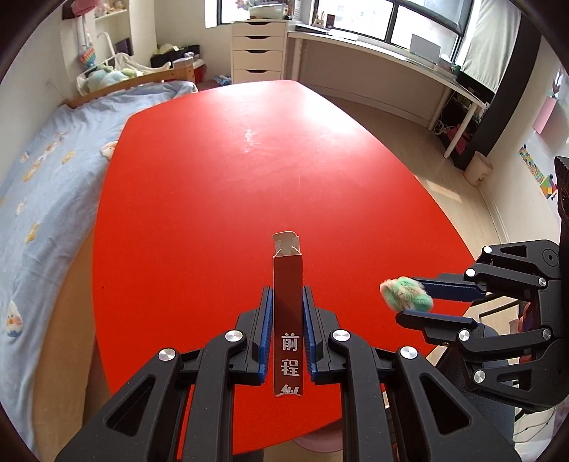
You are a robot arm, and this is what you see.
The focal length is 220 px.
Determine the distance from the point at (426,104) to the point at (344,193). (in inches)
78.1 inches.
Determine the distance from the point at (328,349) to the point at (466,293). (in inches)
4.3 inches.
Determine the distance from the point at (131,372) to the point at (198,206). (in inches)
8.5 inches.
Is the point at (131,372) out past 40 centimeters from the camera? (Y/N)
N.
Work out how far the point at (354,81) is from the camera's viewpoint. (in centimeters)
144.3 centimeters.
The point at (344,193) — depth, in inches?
11.5 inches.
